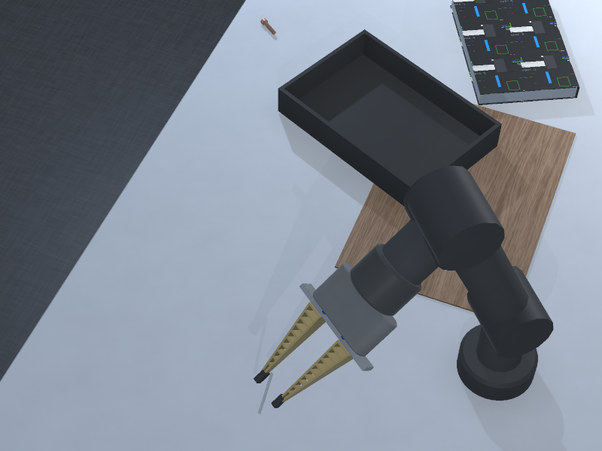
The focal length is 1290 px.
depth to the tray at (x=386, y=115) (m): 1.76
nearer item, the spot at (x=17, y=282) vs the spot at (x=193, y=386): spot at (x=193, y=386)
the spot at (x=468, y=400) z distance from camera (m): 1.49
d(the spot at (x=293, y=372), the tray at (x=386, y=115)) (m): 0.43
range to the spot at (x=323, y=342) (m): 1.54
